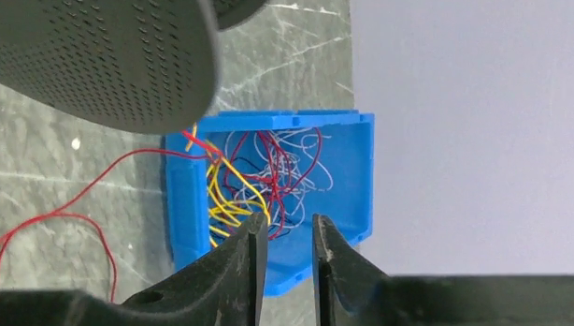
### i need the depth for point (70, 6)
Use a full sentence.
Point (70, 6) is at a depth of 115 millimetres.

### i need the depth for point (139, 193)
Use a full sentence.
Point (139, 193) is at a depth of 355 millimetres.

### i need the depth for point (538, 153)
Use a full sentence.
Point (538, 153) is at a depth of 561 millimetres.

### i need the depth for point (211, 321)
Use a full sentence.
Point (211, 321) is at a depth of 78 millimetres.

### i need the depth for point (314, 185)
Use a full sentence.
Point (314, 185) is at a depth of 517 millimetres.

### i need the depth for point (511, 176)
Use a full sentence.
Point (511, 176) is at a depth of 586 millimetres.

